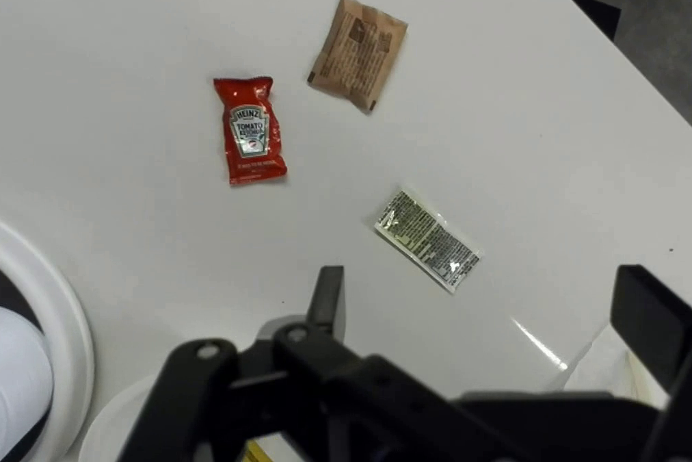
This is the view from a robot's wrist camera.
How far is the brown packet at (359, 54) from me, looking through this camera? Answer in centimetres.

33.6

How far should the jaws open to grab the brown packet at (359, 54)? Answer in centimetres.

4.9

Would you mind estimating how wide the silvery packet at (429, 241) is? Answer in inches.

1.4

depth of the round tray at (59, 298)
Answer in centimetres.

32.8

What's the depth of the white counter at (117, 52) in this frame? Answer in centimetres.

32.7

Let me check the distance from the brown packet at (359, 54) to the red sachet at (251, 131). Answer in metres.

0.089

